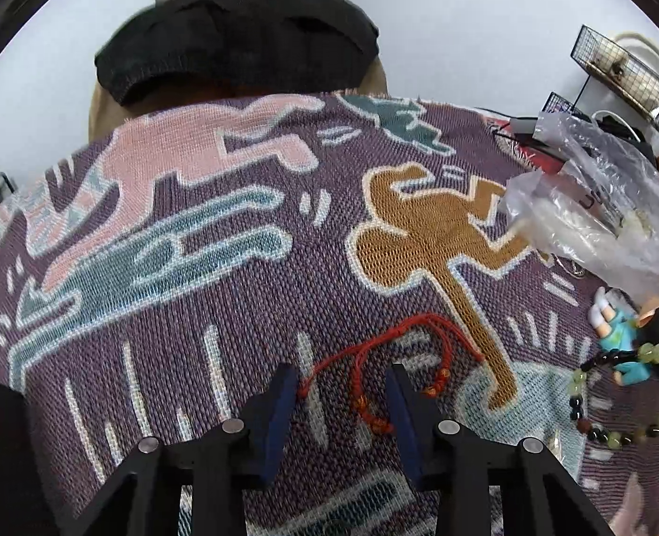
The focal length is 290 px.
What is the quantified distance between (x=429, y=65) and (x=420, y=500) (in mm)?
1129

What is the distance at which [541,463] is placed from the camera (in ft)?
0.154

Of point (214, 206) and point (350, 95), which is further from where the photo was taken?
point (350, 95)

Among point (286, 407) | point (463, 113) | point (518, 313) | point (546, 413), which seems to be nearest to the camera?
point (286, 407)

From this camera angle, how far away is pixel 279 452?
0.238ft

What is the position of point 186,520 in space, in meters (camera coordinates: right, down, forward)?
(-0.063, 0.103, 0.075)

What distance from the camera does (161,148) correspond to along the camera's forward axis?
205 mm

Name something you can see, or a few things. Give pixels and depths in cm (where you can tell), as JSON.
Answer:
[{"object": "toy figurine", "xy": [638, 332]}, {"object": "black garment", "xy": [238, 45]}, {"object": "patterned woven cloth", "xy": [243, 276], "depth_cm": 15.1}, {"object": "red cord bracelet", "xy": [384, 370]}]

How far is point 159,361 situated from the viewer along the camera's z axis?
0.119 m

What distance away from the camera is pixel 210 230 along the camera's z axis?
6.62 inches

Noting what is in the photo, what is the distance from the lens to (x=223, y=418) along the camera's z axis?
0.355 feet

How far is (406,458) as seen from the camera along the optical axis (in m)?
0.069

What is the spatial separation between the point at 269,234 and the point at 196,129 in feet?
0.462

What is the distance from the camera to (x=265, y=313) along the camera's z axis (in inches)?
5.53

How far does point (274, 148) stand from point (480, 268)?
7.23 inches

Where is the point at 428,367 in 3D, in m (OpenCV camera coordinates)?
(0.049, 0.049, 0.132)

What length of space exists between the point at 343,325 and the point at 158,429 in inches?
4.10

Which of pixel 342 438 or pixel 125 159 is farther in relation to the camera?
pixel 125 159
